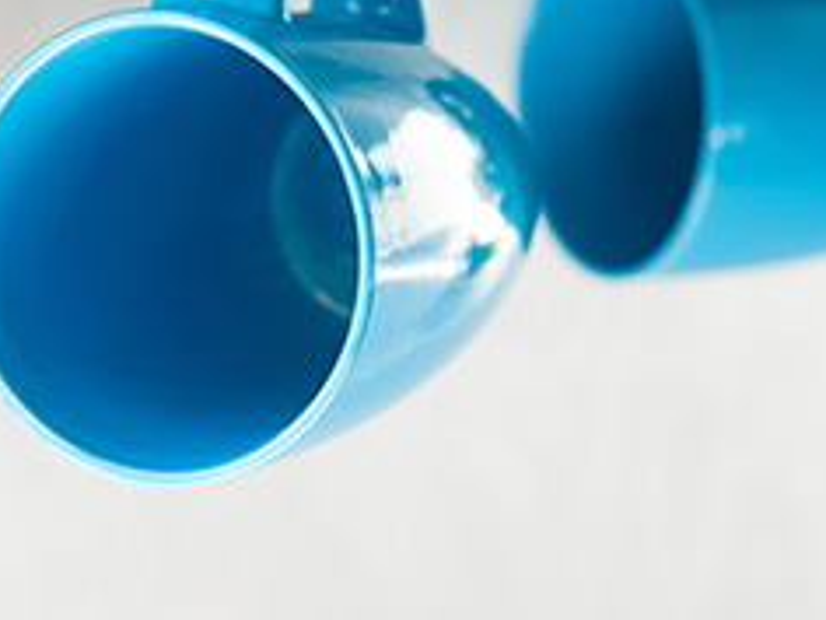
In camera coordinates, the mug rim located at (355, 201) has a depth of 0.39 m.
